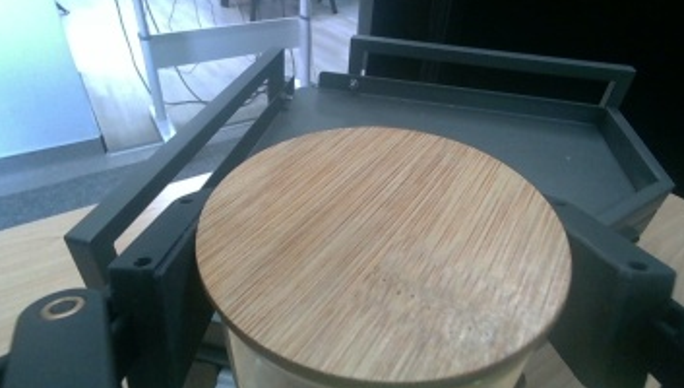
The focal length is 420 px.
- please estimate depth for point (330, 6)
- Roughly 351.9 centimeters
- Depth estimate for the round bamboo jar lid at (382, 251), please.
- Roughly 6.7 centimeters
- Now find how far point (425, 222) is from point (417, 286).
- Roughly 1.4 centimeters
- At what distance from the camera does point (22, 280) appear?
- Roughly 35.0 centimeters
